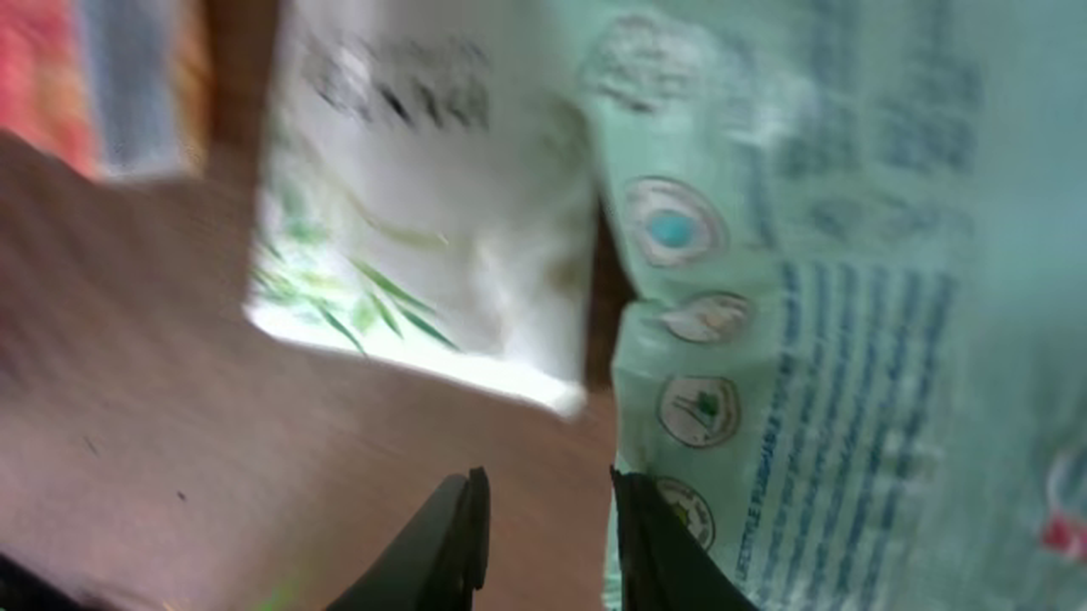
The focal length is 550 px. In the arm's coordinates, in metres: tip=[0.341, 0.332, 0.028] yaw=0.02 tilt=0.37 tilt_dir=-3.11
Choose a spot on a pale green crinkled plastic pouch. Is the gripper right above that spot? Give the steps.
Pale green crinkled plastic pouch: pixel (846, 194)
Where the gripper would land: (594, 398)
Gap right in the image ≈ 0.040 m
Gap up in the image ≈ 0.051 m
Image right, in the arm's axes = (cos(yaw), sin(yaw)) = (cos(0.02), sin(0.02)) = (1.000, 0.020)
Image up, in the arm's axes = (-sin(yaw), cos(yaw)) = (-0.020, 1.000)
Move = gap right × image right + gap up × image up = 0.040 × (1.000, 0.020) + 0.051 × (-0.020, 1.000) = (0.039, 0.052) m
New position = tip + move = (0.341, 0.332) + (0.039, 0.052) = (0.380, 0.384) m
Length of the move = √(0.039² + 0.052²) = 0.065 m
Lined up (within 0.02 m)? 0.065 ≥ 0.02, so no
